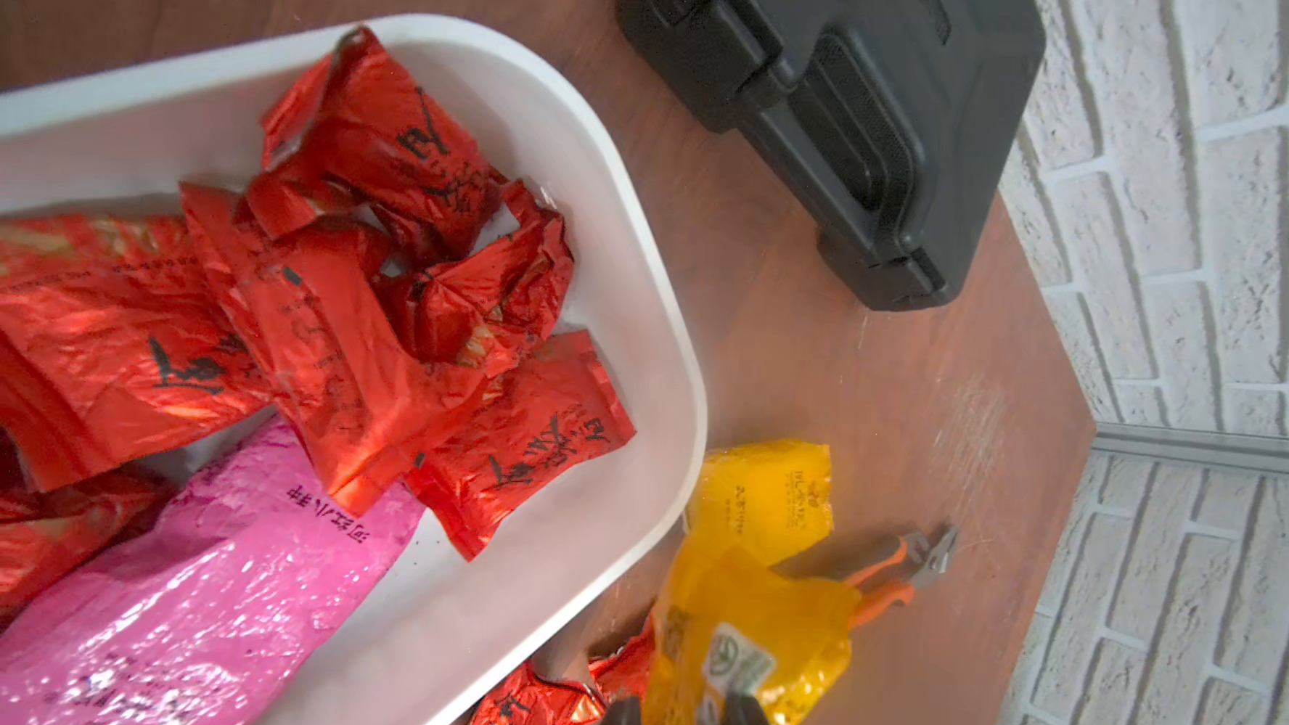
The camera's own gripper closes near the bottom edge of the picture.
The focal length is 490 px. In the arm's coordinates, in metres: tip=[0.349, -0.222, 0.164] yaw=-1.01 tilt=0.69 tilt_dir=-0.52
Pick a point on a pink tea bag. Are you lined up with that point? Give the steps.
Pink tea bag: pixel (190, 607)
Spot straight below the gripper: (654, 673)
Error right in the image ≈ -0.089 m
Error up in the image ≈ -0.001 m
Image right, in the arm's axes = (cos(yaw), sin(yaw)) = (cos(-1.01), sin(-1.01)) = (0.532, -0.847)
Image up, in the arm's axes = (-sin(yaw), cos(yaw)) = (0.847, 0.532)
Move = error right × image right + error up × image up = -0.089 × (0.532, -0.847) + (-0.001) × (0.847, 0.532) = (-0.048, 0.075) m
Target = tip + move = (0.349, -0.222) + (-0.048, 0.075) = (0.301, -0.147) m
Distance to move = √((-0.048)² + 0.075²) = 0.089 m
Lined up (within 0.02 m)? 0.089 ≥ 0.02, so no
